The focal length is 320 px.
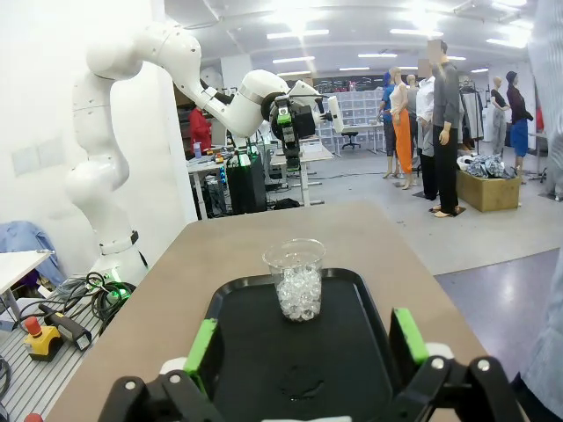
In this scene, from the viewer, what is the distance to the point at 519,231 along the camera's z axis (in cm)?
236.5

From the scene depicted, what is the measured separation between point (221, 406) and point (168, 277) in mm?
392

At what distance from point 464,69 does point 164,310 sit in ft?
23.24

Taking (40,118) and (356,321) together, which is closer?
(356,321)

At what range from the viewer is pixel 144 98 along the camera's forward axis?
1.66 m

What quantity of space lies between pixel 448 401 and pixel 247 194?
2.84 meters

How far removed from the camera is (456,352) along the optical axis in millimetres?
321

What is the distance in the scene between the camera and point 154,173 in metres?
1.82

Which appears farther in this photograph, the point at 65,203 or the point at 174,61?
the point at 65,203

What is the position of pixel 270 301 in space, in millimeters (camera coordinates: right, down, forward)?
(-9, 130, 509)

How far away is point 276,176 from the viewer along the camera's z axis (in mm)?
4549

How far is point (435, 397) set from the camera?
79 mm

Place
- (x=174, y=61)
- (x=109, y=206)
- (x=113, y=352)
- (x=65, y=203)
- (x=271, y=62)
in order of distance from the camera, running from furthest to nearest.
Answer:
(x=271, y=62), (x=65, y=203), (x=109, y=206), (x=174, y=61), (x=113, y=352)

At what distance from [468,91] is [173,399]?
181.04 inches

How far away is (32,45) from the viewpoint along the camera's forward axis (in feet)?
4.91

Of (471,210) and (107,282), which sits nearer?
(107,282)

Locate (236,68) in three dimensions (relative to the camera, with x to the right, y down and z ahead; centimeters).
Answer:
(-72.7, -279.6, 539.1)

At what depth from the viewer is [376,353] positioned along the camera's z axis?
35.7 cm

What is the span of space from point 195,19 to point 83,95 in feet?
13.06

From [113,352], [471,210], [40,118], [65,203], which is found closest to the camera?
[113,352]

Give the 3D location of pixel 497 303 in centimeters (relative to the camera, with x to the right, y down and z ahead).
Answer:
(134.9, 50.4, 158.5)

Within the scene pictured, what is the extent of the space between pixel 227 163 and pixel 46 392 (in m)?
2.61

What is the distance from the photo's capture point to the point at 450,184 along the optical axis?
2.90 meters
